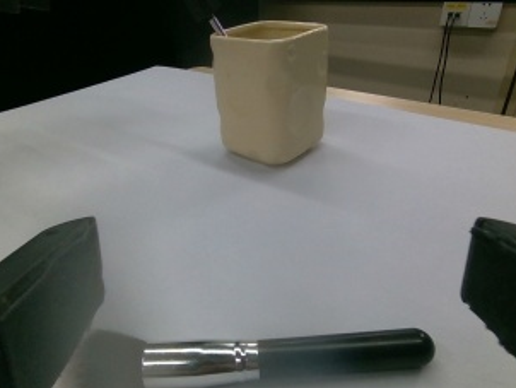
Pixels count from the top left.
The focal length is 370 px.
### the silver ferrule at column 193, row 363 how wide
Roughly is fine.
That'd be about 19 millimeters.

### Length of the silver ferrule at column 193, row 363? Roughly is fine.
Around 50 millimeters long.

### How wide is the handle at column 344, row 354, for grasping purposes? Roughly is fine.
Around 16 millimeters across.

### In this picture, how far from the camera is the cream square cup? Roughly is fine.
The cream square cup sits about 276 millimeters away.

